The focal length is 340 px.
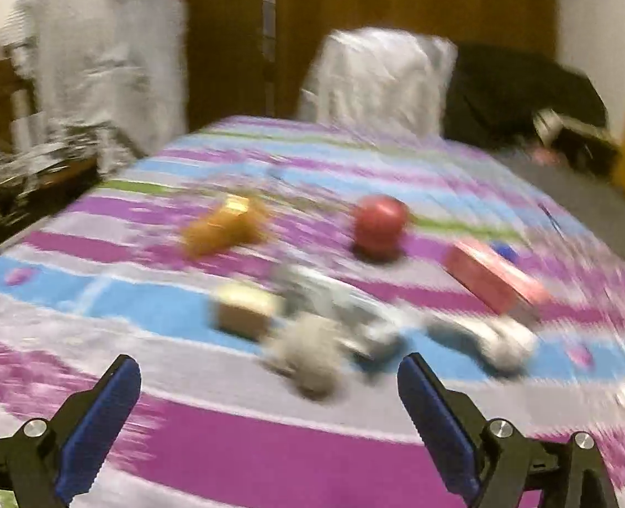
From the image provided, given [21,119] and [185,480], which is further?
[21,119]

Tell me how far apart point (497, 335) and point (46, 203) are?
1222 millimetres

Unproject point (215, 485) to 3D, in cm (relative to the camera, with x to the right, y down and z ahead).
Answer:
(-4.8, 12.4, 14.5)

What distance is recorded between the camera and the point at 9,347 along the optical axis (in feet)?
0.617

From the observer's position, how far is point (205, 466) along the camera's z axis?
0.154m

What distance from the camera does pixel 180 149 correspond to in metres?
0.740

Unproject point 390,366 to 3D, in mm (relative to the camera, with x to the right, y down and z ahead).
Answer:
(61, 85, 245)

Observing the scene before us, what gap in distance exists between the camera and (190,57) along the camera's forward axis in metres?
2.171

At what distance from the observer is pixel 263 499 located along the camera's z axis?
0.142 meters

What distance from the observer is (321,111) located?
4.884 feet

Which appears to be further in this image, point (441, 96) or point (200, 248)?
point (441, 96)

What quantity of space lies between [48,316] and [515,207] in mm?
792

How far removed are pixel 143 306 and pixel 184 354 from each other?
0.071 meters

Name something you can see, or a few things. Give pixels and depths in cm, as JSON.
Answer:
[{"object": "striped bedspread", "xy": [270, 444], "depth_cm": 17.5}, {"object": "gold wrapper", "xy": [226, 226], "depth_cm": 35.7}, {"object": "pink box", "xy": [491, 281], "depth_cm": 33.2}, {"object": "silver bag", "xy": [380, 79], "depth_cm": 138.6}, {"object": "tan block", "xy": [245, 308], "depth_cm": 24.7}, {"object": "red ball", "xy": [380, 223], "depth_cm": 37.7}]

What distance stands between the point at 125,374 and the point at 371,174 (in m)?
0.651

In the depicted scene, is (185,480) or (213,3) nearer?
(185,480)

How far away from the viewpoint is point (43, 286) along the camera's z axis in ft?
0.863

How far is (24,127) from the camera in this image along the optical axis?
3.096ft
